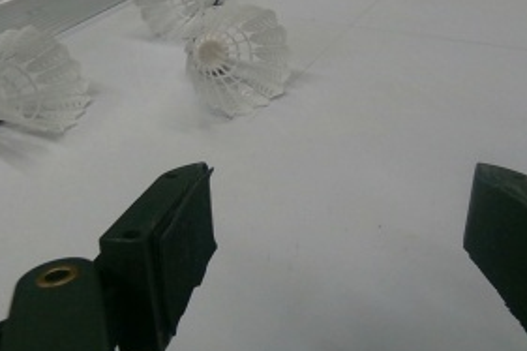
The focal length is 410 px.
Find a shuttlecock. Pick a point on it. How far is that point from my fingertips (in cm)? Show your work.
Where the fingertips would meet: at (338, 211), depth ≈ 11.2 cm
Shuttlecock: at (27, 91), depth ≈ 26.5 cm
Forward = object depth − fingertip depth = 26.5 − 11.2 = 15.3 cm
Right of the fingertips ≈ -19.2 cm
Down from the fingertips ≈ -6.8 cm
Straight-line distance = √(forward² + right² + down²) = √(15.3² + (-19.2)² + (-6.8)²) = 25.5 cm
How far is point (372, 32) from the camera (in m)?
0.30
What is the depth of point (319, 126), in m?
0.23
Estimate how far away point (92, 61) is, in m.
0.32
